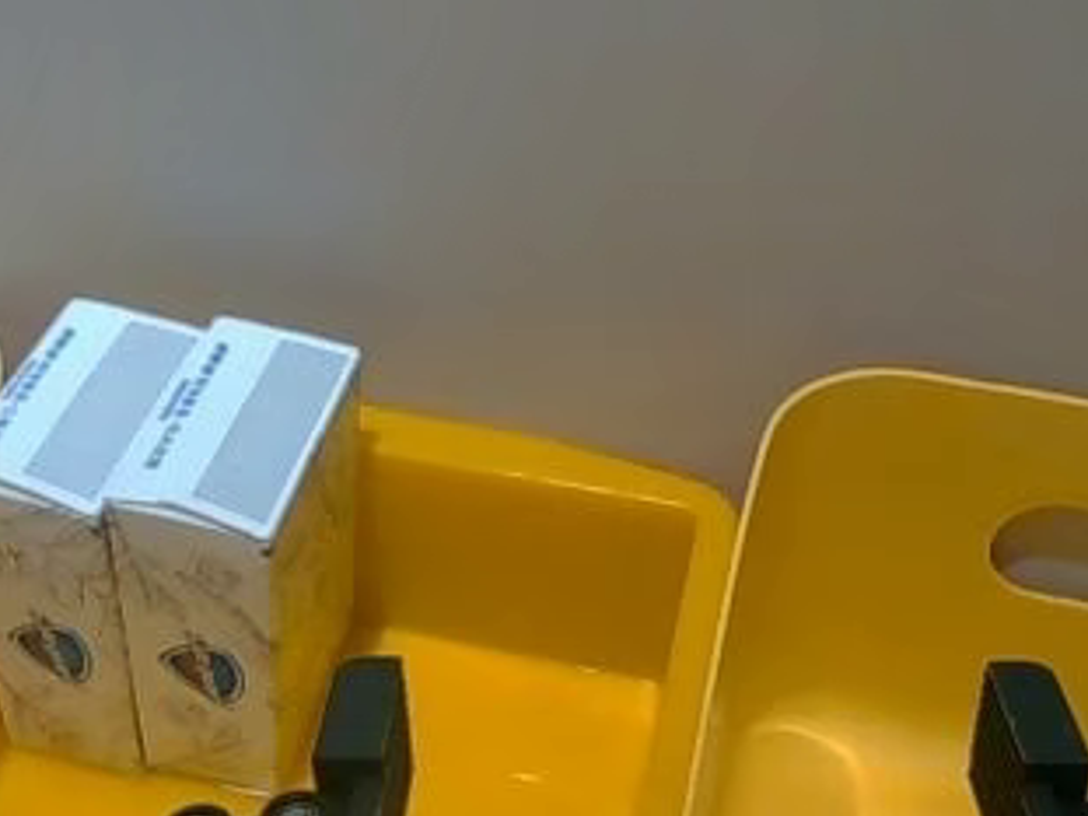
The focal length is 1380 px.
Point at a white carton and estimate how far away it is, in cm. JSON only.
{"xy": [26, 481], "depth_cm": 27.6}
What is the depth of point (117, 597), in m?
0.293
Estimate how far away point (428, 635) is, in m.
0.380
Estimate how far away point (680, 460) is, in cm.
34.2
